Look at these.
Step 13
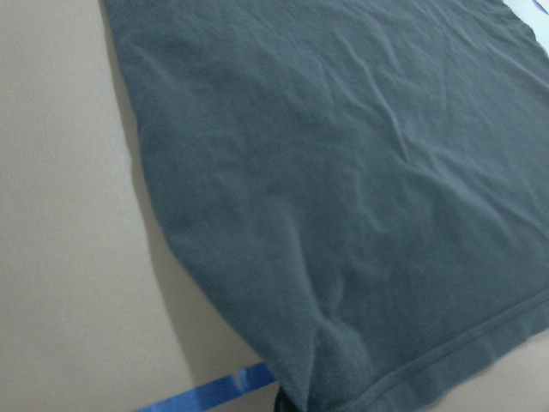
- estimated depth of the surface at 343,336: 0.205 m
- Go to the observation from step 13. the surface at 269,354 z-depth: 0.185 m
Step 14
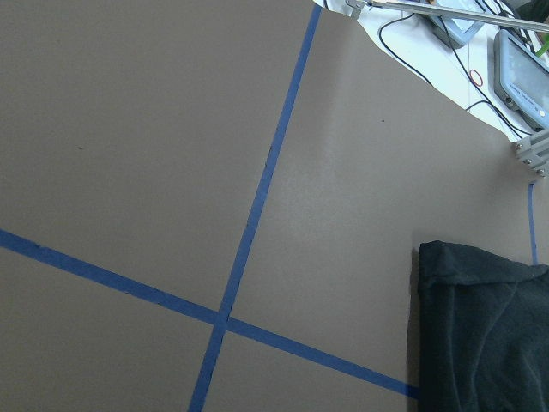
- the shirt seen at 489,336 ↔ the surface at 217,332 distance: 0.297 m
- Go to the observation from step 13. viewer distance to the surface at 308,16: 0.352 m
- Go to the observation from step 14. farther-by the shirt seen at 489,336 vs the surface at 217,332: 0.123 m
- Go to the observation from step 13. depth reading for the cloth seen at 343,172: 0.263 m
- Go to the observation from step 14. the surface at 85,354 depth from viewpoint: 0.249 m
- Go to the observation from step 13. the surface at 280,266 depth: 0.211 m
